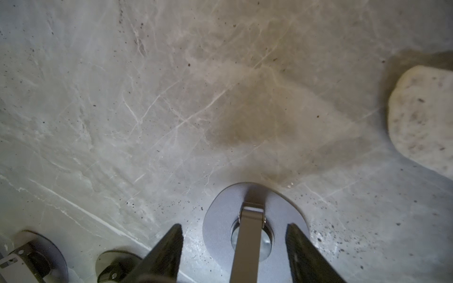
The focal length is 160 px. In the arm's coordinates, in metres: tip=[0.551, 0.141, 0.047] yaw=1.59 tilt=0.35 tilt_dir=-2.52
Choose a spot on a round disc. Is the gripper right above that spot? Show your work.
Round disc: pixel (282, 214)
Going straight down, the gripper lands at: (240, 204)
Gap right in the image ≈ 0.032 m
Gap up in the image ≈ -0.008 m
Image right, in the arm's axes = (cos(yaw), sin(yaw)) = (cos(1.59), sin(1.59)) = (-0.019, 1.000)
Image up, in the arm's axes = (-sin(yaw), cos(yaw)) = (-1.000, -0.019)
Move = gap right × image right + gap up × image up = 0.032 × (-0.019, 1.000) + (-0.008) × (-1.000, -0.019) = (0.007, 0.032) m
New position = tip + move = (0.551, 0.141) + (0.007, 0.032) = (0.558, 0.173) m
Distance to move = √(0.007² + 0.032²) = 0.033 m
Lined up (within 0.02 m)? 0.033 ≥ 0.02, so no
